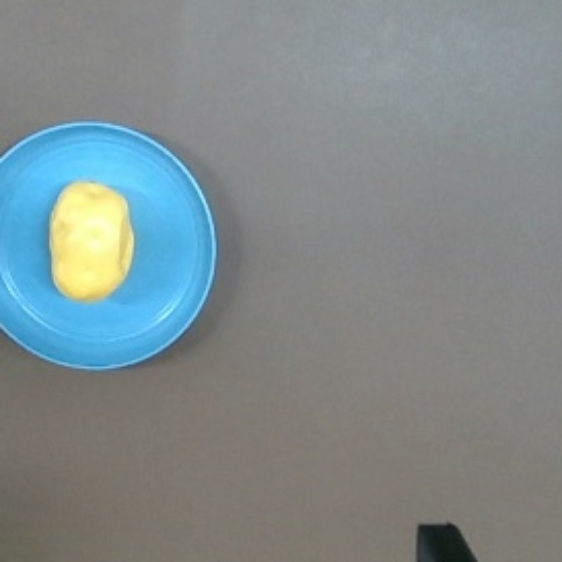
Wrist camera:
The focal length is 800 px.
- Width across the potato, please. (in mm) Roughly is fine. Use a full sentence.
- The true width of the potato is 63 mm.
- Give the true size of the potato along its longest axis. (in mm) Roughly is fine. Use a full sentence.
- The true length of the potato, not its pixel size, is 91 mm.
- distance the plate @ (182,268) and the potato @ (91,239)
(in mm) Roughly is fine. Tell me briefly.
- Straight-line distance, the plate to the potato: 84 mm.
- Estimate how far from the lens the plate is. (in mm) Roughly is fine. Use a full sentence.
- The estimated depth of the plate from the camera is 643 mm.
